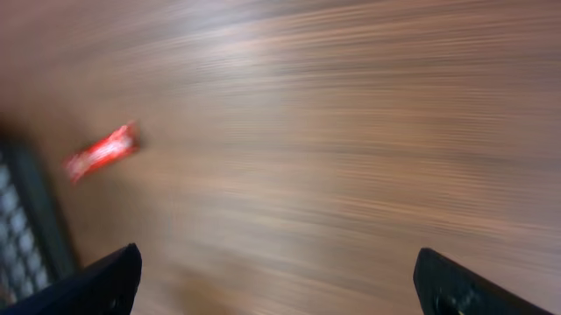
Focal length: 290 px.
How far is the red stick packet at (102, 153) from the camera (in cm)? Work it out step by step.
Actual size ≈ 2.7 cm
Edge pixels: (97, 143), (107, 163)
Size in pixels = sqrt((107 - 97)^2 + (163 - 143)^2) = 22 px
Distance from the camera = focal length * actual size / size in pixels = 290 * 2.7 / 22 = 35.6 cm
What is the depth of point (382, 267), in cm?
23.9
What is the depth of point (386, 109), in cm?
19.8
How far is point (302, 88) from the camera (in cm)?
21.9
